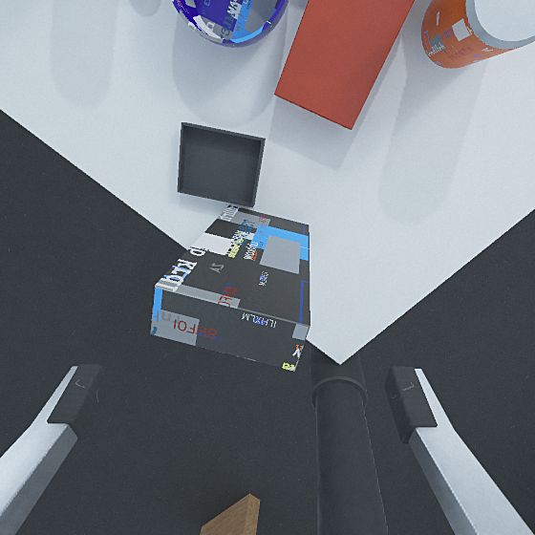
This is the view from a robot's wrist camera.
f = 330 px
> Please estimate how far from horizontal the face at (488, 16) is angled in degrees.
0
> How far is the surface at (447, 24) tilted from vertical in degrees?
0
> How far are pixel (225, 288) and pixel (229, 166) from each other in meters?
0.219
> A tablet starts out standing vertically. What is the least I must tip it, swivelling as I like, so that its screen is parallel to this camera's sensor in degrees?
65
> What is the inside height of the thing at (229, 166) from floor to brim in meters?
0.014
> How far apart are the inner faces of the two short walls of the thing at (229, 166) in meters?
0.092
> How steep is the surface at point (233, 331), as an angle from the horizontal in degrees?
0
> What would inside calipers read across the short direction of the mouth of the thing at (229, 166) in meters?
0.076
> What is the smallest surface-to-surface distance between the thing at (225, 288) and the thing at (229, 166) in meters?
0.006
